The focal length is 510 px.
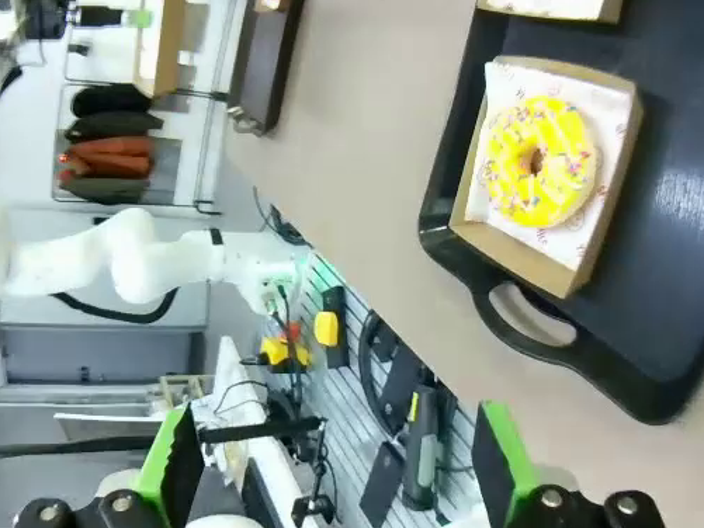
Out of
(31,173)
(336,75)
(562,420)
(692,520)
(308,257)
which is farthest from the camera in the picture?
(31,173)

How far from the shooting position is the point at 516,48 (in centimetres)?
38.6

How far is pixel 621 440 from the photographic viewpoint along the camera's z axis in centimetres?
29.6

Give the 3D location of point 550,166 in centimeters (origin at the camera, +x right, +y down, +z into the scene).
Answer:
(13.2, -6.5, 31.8)

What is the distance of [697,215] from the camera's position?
0.26m

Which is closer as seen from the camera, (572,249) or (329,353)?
(572,249)

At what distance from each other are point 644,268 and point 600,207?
49mm

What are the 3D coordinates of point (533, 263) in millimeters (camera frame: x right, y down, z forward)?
(128, -1, 343)

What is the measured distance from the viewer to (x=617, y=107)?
0.28 m

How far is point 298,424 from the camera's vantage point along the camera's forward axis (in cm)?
80.7

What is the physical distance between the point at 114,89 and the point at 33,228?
140.4 cm

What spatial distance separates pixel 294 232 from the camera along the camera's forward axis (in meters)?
1.10

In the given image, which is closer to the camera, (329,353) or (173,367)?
(329,353)

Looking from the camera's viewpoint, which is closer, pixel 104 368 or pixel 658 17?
pixel 658 17

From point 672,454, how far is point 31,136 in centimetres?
443.5

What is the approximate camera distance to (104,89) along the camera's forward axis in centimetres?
351.8

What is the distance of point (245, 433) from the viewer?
0.79 meters

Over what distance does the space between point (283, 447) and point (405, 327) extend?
65.5 cm

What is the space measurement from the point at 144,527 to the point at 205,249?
0.98m

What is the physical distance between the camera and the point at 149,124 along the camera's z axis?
375.9cm

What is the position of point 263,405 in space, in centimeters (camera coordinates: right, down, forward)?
(-20.2, 32.4, 112.8)

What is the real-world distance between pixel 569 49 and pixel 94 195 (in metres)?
4.15

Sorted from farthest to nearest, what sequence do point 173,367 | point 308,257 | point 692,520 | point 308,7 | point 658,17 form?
point 173,367, point 308,257, point 308,7, point 658,17, point 692,520
